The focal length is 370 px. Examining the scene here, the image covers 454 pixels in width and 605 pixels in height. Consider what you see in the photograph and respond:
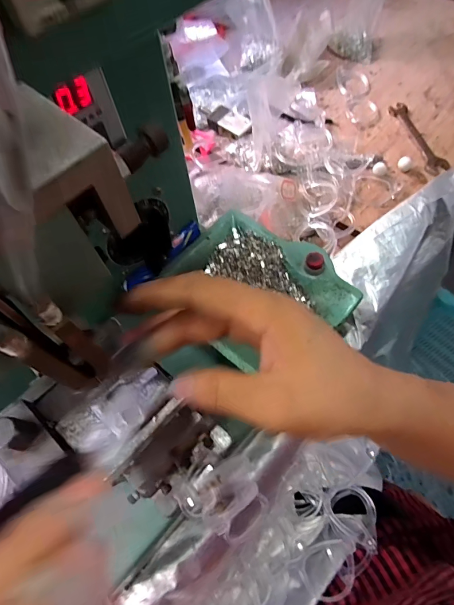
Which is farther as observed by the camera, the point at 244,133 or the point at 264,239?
the point at 244,133

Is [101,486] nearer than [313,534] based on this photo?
Yes

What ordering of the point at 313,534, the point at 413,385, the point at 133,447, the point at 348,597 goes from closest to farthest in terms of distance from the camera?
the point at 413,385 < the point at 133,447 < the point at 348,597 < the point at 313,534

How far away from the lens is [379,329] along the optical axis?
2.070ft

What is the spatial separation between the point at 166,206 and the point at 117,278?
0.093m

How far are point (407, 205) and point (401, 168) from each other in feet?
0.476

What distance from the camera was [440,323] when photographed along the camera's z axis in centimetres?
117.5

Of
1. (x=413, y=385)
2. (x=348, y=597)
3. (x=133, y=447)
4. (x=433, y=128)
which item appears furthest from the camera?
(x=433, y=128)

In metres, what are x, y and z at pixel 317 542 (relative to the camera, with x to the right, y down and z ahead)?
(0.106, 0.282, 0.425)

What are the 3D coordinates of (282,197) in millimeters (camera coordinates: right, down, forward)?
(80, -150, 525)

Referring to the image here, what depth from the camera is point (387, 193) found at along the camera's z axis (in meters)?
0.584

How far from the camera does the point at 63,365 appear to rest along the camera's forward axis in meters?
0.170

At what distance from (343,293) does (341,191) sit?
0.248 metres

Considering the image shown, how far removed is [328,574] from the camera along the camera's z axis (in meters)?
0.414

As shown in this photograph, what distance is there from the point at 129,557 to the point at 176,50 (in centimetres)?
83.4

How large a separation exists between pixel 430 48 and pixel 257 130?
71.5cm

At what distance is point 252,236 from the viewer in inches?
17.63

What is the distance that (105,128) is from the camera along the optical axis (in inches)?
10.82

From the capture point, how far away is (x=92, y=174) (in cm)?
13.6

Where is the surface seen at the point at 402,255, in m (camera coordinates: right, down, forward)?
(0.234, -0.063, 0.486)

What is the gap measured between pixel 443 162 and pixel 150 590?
0.743 m

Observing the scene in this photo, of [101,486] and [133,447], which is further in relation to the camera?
[133,447]

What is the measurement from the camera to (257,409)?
0.173 meters
